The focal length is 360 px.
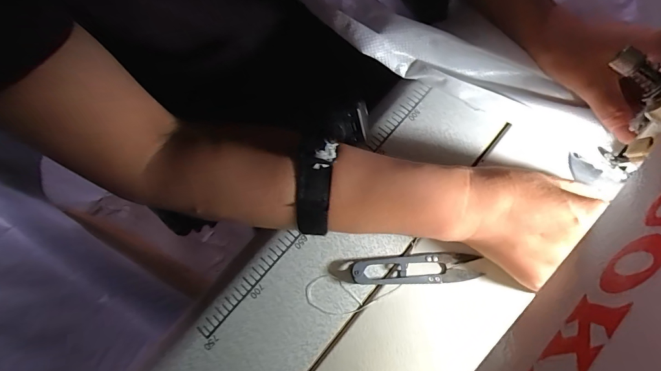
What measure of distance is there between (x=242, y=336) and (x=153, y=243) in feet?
2.904

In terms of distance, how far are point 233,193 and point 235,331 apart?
0.112 m

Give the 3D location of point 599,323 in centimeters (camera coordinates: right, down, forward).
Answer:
(7.6, 3.9, 10.2)

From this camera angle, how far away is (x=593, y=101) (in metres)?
0.294

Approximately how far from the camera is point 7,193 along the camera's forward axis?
24.52 inches

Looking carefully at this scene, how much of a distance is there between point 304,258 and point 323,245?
18 mm

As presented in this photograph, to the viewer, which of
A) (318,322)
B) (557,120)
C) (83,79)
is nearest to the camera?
(83,79)

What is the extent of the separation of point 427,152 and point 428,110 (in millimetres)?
41

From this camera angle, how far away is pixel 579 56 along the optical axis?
285mm

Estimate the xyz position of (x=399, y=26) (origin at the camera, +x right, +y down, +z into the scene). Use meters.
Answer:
(0.058, -0.133, 0.303)

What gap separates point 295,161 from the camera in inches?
9.72

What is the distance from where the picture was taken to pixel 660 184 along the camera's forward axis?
128mm

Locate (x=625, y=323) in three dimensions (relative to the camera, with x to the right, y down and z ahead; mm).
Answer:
(79, 37, 96)

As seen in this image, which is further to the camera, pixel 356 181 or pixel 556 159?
pixel 556 159

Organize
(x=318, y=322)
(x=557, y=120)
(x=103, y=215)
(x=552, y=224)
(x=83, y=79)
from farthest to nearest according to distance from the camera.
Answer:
1. (x=103, y=215)
2. (x=557, y=120)
3. (x=318, y=322)
4. (x=552, y=224)
5. (x=83, y=79)

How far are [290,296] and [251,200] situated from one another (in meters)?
0.088

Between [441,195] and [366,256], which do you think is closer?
[441,195]

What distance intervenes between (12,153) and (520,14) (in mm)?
895

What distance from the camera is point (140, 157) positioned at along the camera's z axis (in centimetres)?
23.6

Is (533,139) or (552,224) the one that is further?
(533,139)

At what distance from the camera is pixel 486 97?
1.025 ft

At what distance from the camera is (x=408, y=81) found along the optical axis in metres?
0.339

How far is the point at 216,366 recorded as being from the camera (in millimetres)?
269
